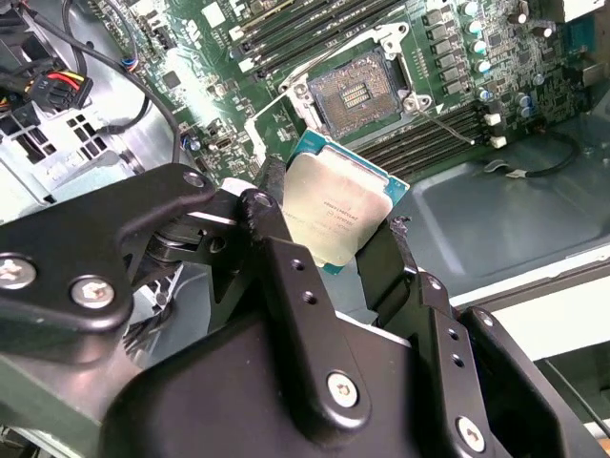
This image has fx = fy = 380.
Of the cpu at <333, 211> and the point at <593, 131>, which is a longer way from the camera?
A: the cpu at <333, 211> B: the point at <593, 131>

B

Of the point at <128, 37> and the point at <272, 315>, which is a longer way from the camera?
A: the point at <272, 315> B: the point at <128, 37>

B

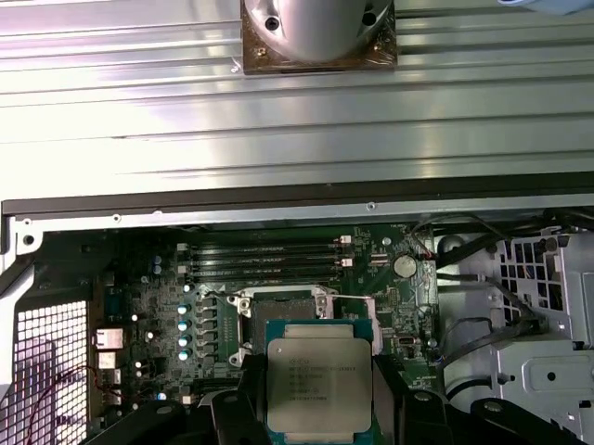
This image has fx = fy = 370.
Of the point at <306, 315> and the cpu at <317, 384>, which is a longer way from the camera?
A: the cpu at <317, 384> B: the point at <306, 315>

B

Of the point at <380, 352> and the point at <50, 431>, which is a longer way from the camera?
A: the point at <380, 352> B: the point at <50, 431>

A

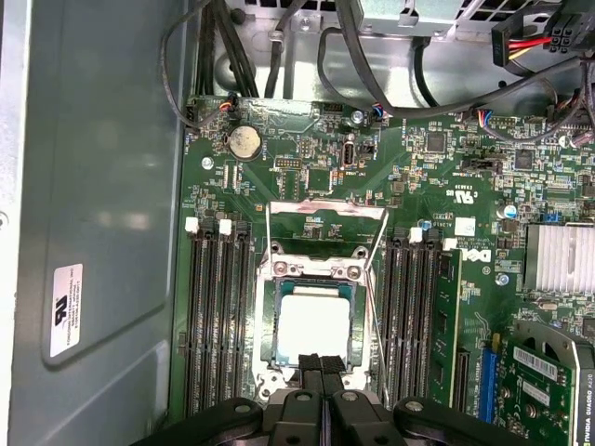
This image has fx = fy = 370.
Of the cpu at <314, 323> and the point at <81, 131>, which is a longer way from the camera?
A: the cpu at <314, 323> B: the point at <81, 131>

A

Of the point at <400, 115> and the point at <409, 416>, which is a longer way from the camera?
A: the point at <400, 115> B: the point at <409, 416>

A

